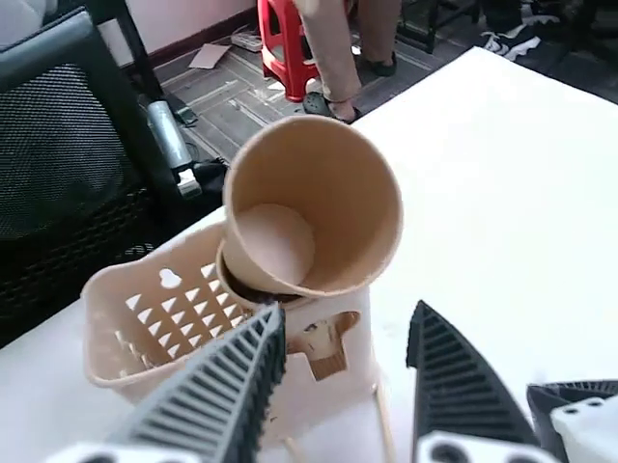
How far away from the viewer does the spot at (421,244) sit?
Roughly 41.8 cm from the viewpoint.
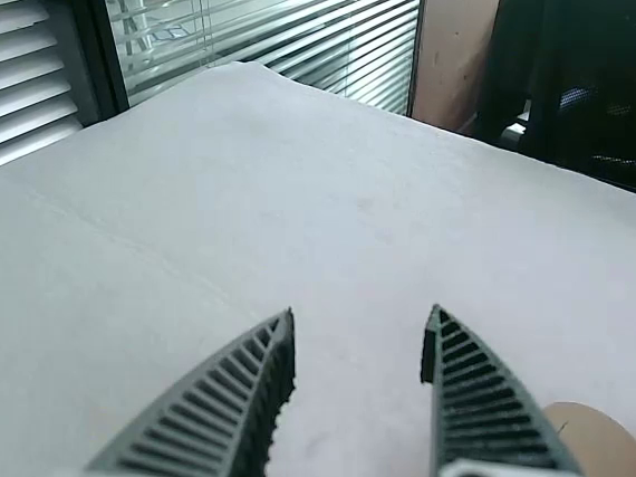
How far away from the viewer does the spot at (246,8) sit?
Roughly 64.2 cm from the viewpoint.
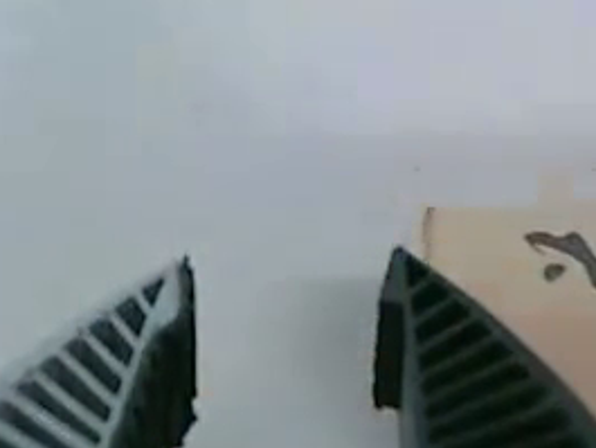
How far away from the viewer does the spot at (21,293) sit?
Roughly 21.4 cm from the viewpoint.
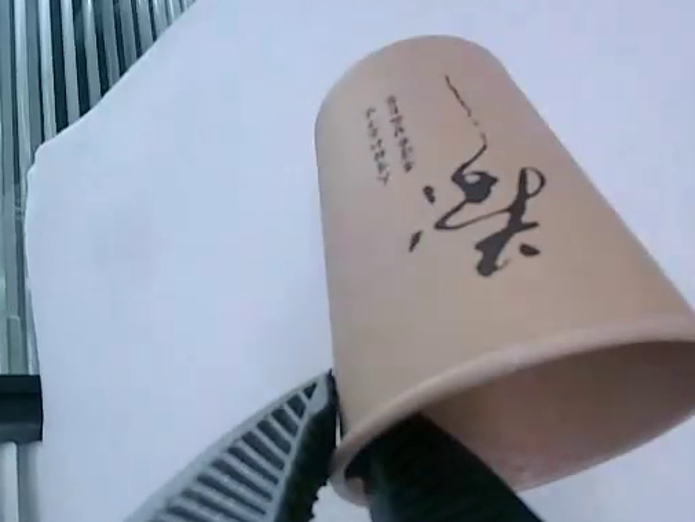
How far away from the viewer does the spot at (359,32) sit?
Roughly 28.7 cm from the viewpoint.
